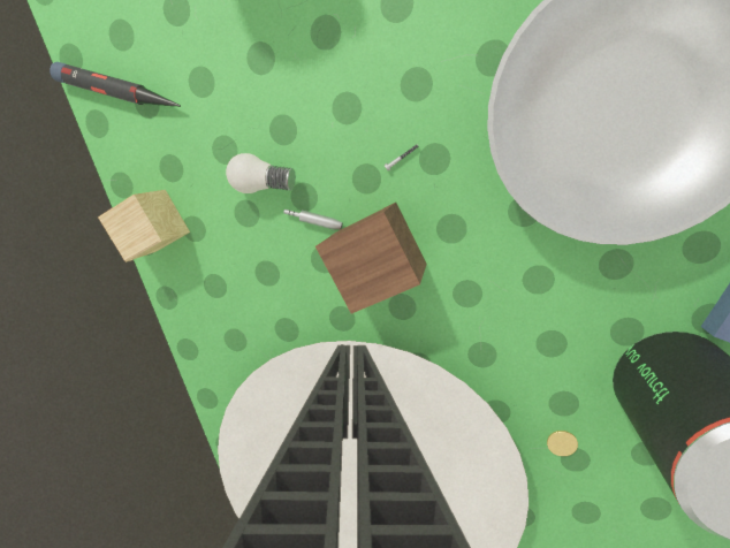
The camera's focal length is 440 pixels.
Q1. How far apart are the block located at (144,223) and the bowl located at (617,115) in real space, point to point in centimetres?
A1. distance from the block located at (144,223) to the bowl located at (617,115) is roughly 33.2 cm

Q2. Out of the block located at (144,223) and the cube located at (373,258), which is closer in?
A2. Between the block located at (144,223) and the cube located at (373,258), the one more in the foreground is the cube.

Q3. How far back from the lens is the coin located at (562,443) in centimetres?
A3. The distance from the camera to the coin located at (562,443) is 34.5 cm.

Q4. Straight-line distance, the can located at (684,419) to the cube located at (373,258) in centimetres?
A4. Measured in 3D, the distance from the can located at (684,419) to the cube located at (373,258) is 19.1 cm.

Q5. what's the real distance the coin located at (562,443) to the bulb located at (258,174)
[centimetres]
A5. Measured in 3D, the distance from the coin located at (562,443) to the bulb located at (258,174) is 30.9 cm.

Q6. What is the distance between the spot at (59,317) and the bolt located at (400,158), measured point to point in centimetres?
A6. The straight-line distance between the spot at (59,317) and the bolt located at (400,158) is 56.8 cm.

